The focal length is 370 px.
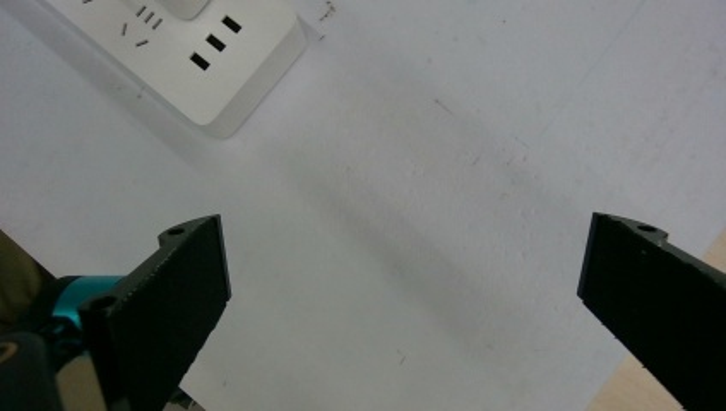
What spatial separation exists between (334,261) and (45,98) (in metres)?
0.216

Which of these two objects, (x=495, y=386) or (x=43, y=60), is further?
(x=43, y=60)

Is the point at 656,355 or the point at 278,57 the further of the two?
the point at 278,57

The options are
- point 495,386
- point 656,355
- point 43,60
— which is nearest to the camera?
point 656,355

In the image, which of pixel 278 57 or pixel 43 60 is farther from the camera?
pixel 43 60

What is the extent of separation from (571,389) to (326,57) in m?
0.251

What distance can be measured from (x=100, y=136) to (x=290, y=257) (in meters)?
0.147

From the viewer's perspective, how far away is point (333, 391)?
221 mm

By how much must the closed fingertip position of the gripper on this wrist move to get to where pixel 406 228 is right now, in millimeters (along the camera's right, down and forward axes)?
(18, 8, 115)

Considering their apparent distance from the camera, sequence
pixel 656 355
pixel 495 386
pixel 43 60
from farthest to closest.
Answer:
pixel 43 60 → pixel 495 386 → pixel 656 355

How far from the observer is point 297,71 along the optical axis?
0.779ft

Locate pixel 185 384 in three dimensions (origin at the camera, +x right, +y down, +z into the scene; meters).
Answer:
(-0.107, 0.108, 0.223)

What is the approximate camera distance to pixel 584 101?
0.760 ft

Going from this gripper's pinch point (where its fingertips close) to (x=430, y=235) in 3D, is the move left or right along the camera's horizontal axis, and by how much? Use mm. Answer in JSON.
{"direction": "right", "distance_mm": 33}

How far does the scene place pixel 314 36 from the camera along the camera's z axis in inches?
9.42

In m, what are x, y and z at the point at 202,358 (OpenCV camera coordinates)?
(-0.097, 0.093, 0.224)

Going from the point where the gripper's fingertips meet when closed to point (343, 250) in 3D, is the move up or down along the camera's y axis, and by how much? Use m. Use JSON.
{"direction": "down", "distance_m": 0.021}

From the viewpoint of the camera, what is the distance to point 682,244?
8.76 inches

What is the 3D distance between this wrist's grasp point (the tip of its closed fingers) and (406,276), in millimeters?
120

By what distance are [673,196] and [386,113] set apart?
0.183m

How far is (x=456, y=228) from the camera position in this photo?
0.227 metres

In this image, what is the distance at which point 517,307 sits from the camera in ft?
0.728

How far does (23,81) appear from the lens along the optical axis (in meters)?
0.242

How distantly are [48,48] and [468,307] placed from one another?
31.6 centimetres

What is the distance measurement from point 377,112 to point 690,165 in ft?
0.640

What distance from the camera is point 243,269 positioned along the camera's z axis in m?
0.228

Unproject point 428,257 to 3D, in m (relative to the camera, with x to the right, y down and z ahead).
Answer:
(0.040, 0.032, 0.226)
